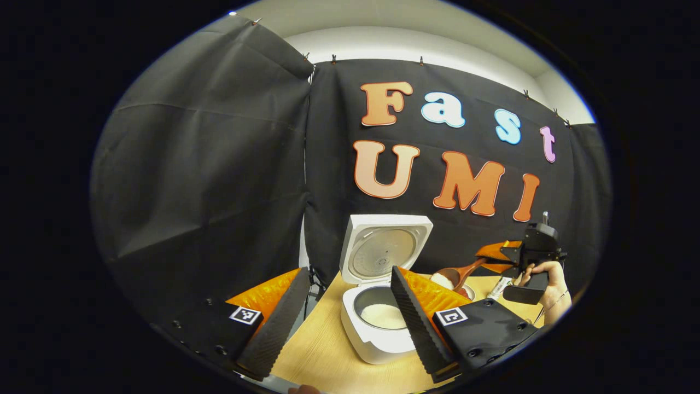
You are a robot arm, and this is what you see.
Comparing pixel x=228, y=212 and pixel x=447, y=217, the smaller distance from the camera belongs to pixel x=228, y=212.
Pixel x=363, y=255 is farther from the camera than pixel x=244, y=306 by 29 cm.
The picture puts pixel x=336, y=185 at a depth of 90 cm.
